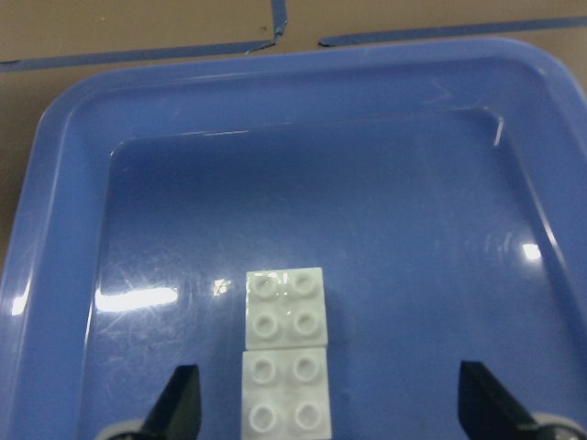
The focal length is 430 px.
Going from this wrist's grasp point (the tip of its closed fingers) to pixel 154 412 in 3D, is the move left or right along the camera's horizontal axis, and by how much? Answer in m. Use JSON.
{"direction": "left", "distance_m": 0.050}

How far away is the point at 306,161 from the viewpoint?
0.23 metres

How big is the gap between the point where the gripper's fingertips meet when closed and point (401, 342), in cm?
4.1

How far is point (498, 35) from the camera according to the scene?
27.5cm

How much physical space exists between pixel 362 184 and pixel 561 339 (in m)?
0.11

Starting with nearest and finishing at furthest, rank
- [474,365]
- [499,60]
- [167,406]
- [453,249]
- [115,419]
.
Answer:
[167,406]
[474,365]
[115,419]
[453,249]
[499,60]

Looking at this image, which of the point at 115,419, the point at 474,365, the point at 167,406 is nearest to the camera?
the point at 167,406

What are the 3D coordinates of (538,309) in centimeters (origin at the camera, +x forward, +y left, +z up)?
(18.8, -10.8, -4.0)

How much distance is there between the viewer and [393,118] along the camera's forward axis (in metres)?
0.24

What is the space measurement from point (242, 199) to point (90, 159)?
8.2 centimetres

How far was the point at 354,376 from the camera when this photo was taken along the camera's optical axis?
17.7 cm

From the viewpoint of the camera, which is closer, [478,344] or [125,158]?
[478,344]

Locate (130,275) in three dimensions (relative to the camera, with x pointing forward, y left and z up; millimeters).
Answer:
(200, 77, -26)

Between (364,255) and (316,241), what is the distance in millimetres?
24

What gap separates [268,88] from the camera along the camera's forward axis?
0.22 meters

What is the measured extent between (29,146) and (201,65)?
0.362ft

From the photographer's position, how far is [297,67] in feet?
0.72

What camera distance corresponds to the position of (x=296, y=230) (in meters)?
0.21

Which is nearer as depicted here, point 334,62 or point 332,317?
point 332,317

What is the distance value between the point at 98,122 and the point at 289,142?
0.10 metres

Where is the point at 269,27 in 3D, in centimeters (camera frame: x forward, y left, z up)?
(28.2, 1.7, 12.7)

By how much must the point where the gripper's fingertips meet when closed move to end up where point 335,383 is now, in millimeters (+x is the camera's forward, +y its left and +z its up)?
(16, -5, -10)

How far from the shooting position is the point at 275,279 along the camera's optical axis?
0.18 metres

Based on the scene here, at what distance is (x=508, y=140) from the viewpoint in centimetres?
23.2

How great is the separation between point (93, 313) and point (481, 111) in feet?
0.75

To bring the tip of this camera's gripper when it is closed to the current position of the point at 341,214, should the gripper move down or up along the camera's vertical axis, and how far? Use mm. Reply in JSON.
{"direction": "up", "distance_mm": 61}

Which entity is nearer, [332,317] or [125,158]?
[332,317]
